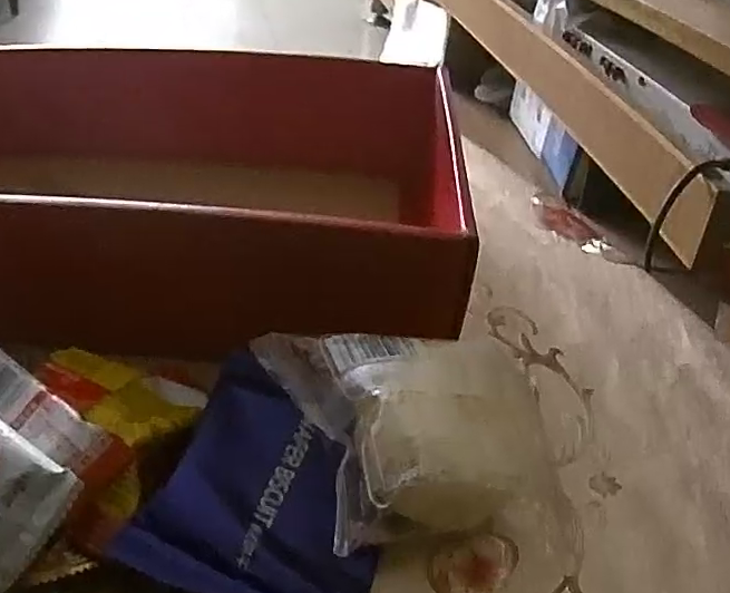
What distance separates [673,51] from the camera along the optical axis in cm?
62.4

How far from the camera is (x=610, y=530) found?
272mm

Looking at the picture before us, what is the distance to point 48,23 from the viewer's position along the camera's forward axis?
161.9 cm

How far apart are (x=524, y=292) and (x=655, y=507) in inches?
5.08

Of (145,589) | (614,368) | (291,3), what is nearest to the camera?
(145,589)

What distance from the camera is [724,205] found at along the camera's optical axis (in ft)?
1.45

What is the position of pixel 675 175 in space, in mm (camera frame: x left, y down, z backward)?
(-186, -78, -477)

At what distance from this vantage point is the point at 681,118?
1.720 feet

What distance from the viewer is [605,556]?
26.3 centimetres

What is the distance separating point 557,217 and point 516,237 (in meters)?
0.04

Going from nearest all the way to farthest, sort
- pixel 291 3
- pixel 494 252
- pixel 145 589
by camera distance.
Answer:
pixel 145 589 < pixel 494 252 < pixel 291 3

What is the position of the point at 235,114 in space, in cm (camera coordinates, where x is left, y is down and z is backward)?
(6.8, -9.9, -43.6)

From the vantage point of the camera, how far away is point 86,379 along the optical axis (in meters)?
0.27

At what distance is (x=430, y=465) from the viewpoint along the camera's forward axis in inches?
9.08

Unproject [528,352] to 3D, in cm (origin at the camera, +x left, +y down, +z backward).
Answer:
(-6.9, 2.3, -34.5)

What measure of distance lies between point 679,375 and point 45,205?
0.873 feet

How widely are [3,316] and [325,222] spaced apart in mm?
134

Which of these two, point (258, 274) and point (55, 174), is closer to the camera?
point (258, 274)

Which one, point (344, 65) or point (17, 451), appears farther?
point (344, 65)

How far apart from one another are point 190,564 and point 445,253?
13.4 cm

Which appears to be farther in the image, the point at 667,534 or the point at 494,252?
the point at 494,252

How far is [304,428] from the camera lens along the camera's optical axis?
0.905ft

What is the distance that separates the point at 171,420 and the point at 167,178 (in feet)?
0.66
